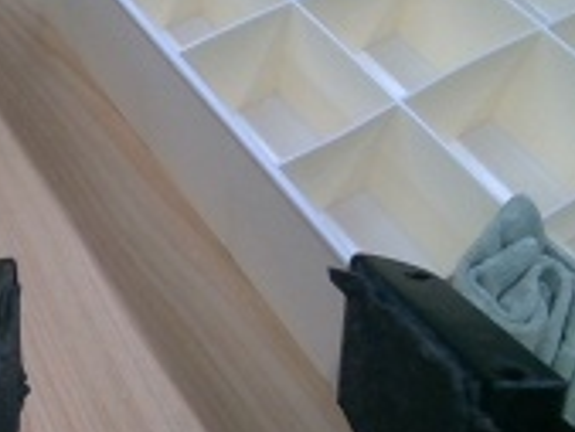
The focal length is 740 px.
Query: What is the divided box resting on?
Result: A wooden surface
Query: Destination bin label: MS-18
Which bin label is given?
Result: MS-18
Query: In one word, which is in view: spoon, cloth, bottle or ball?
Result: Cloth
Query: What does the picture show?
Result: A white box divided into compartments sits on a wooden surface, with a rolled grey-green cloth at the right and black gripper fingers in the foreground.
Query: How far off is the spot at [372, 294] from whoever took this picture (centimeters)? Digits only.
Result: 9.5
